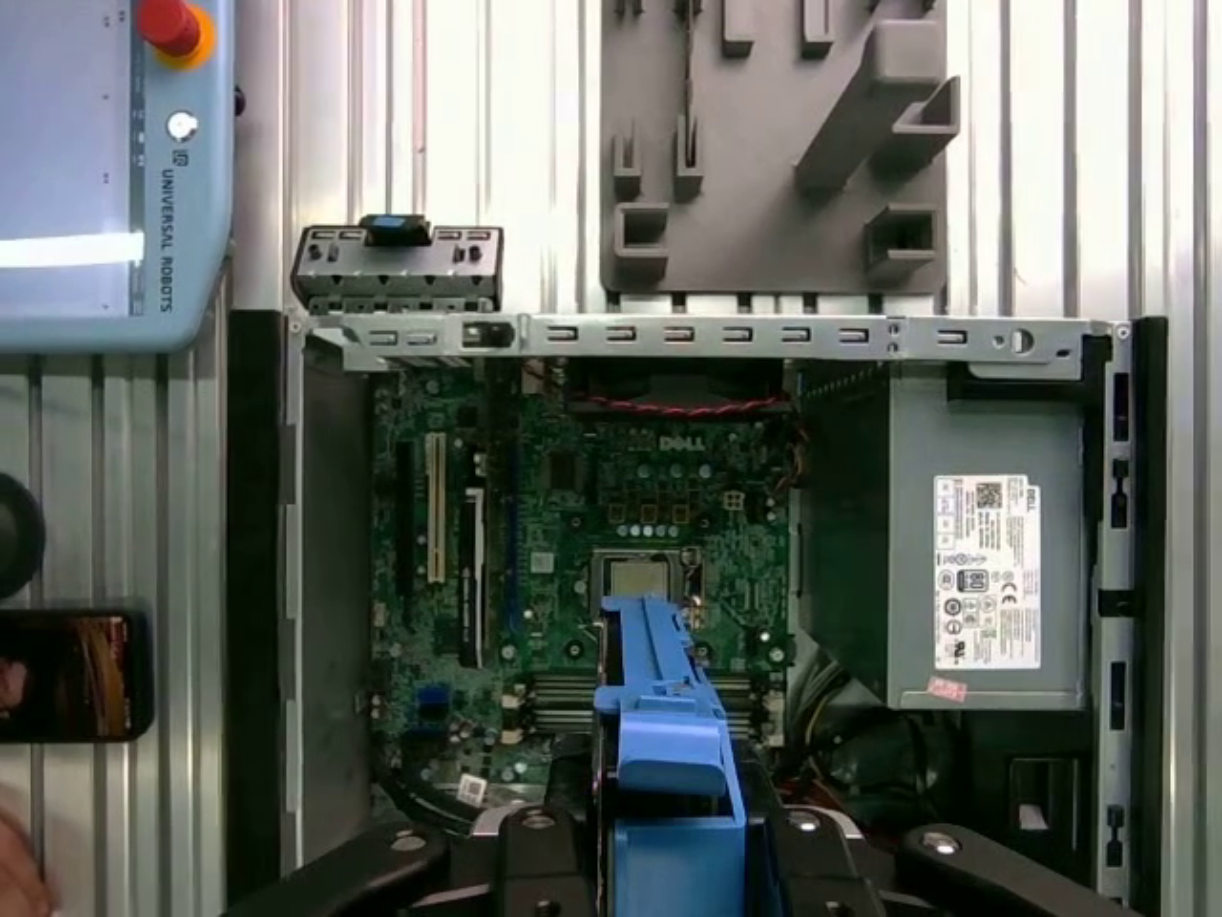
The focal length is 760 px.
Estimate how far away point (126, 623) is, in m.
0.445
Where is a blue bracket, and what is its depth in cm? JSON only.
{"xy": [680, 864], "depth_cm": 11.1}
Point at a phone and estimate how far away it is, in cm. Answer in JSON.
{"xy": [73, 667], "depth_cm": 44.6}
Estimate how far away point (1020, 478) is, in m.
0.298
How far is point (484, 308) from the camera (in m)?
0.332
